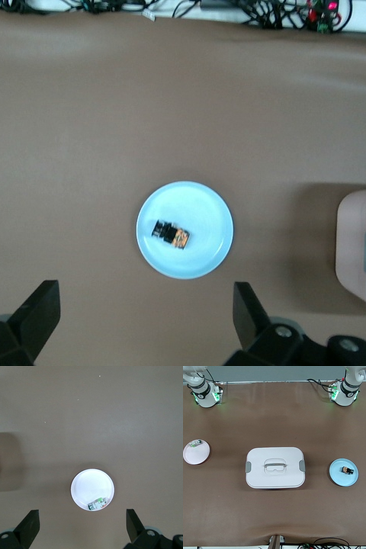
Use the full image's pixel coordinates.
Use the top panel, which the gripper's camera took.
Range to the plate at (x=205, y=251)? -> 22.9 in
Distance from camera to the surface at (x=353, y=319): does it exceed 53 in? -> no
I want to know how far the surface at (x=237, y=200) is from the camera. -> 23.4 in
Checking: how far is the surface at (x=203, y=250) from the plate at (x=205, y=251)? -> 0.2 in
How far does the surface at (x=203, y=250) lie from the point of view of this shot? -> 22.9 in
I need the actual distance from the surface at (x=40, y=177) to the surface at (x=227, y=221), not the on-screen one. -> 14.9 in
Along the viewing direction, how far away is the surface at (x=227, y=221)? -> 22.8 in
